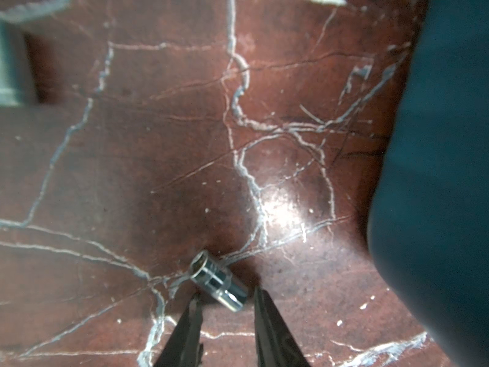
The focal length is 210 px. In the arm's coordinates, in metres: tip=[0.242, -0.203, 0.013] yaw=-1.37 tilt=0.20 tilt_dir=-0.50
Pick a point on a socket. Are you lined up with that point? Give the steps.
Socket: at (217, 283)
Going straight down, the gripper lands at: (230, 299)
Offset right in the image: about -0.005 m
Offset up in the image: about 0.013 m
Image right, in the arm's axes = (cos(yaw), sin(yaw)) = (cos(-1.37), sin(-1.37)) = (0.199, -0.980)
Image up, in the arm's axes = (-sin(yaw), cos(yaw)) = (0.980, 0.199)
Move = offset right * image right + offset up * image up = -0.005 * (0.199, -0.980) + 0.013 * (0.980, 0.199) = (0.012, 0.007) m
New position = tip + move = (0.242, -0.203) + (0.012, 0.007) = (0.254, -0.196) m
Distance to move = sqrt(0.012^2 + 0.007^2) = 0.014 m
Lined up (within 0.02 m)? 0.014 < 0.02, so yes
